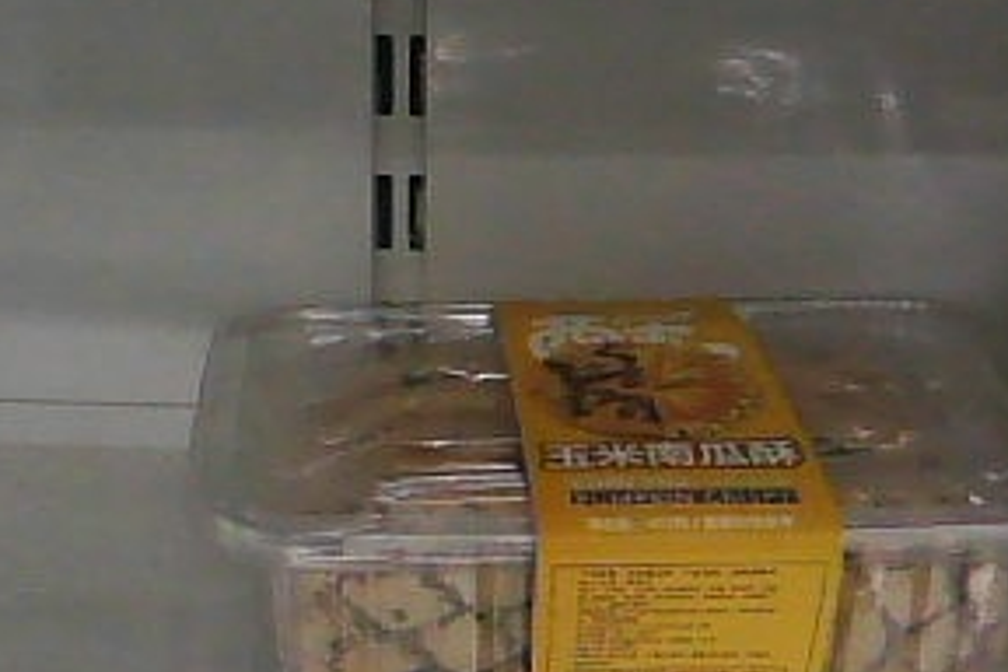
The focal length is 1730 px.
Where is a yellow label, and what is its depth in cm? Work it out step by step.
Position in the image: (684, 509)
Edges: (537, 551), (840, 528)
Size in pixels = sqrt((840 - 537)**2 + (551 - 528)**2) = 304 px
Real size ~ 7.4 cm
Depth = focal length * real size / size in pixels = 1730 * 7.4 / 304 = 42.1 cm
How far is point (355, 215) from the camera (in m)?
0.624
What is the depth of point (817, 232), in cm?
61.6
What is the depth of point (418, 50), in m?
0.598
